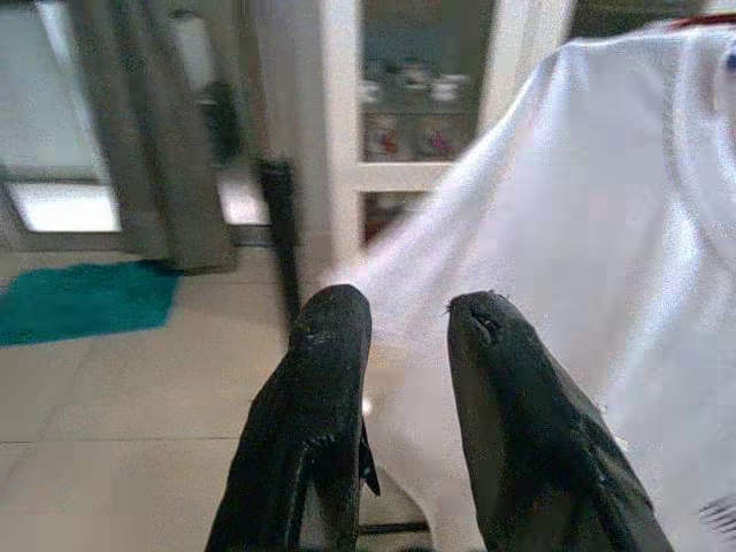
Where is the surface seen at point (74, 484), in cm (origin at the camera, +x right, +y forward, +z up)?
(-55.9, 87.9, -39.2)

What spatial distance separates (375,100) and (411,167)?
0.458ft

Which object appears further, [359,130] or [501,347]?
[359,130]

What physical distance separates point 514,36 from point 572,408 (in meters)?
0.906

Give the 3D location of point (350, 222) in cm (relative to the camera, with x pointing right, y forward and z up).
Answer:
(-4.5, 96.8, 10.9)

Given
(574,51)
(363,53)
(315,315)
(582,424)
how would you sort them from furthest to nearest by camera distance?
(363,53) → (574,51) → (315,315) → (582,424)

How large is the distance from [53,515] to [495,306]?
1050mm

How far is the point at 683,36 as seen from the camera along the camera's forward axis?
27.5 cm

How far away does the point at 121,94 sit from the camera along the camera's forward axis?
990 millimetres

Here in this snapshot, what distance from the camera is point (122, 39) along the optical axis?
0.931 meters

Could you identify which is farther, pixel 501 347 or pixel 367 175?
pixel 367 175

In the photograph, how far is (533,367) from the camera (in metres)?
0.067

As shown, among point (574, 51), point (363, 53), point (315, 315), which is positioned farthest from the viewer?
point (363, 53)

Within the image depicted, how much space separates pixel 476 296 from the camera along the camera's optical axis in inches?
3.64

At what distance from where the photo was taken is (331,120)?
2.828ft

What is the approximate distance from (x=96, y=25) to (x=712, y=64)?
1.036 m

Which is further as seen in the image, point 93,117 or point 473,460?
point 93,117

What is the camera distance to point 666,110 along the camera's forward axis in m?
0.283

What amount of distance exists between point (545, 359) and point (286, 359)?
0.040 m

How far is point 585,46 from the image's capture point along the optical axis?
294 mm

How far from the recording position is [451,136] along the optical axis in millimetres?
907

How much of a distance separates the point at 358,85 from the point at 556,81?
1.986ft

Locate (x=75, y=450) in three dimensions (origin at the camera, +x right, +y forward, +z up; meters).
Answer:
(-0.589, 0.929, -0.346)
